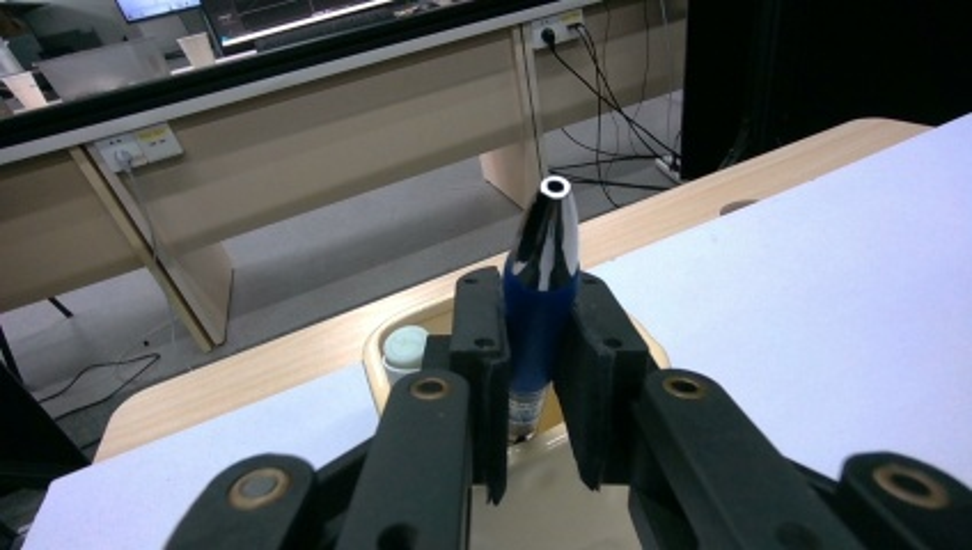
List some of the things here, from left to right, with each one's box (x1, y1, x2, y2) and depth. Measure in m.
- white power outlet: [94, 124, 183, 172], 1.273 m
- white paper cup: [177, 32, 215, 66], 1.322 m
- beige plastic tray: [364, 298, 669, 550], 0.135 m
- white power outlet: [532, 9, 585, 50], 1.474 m

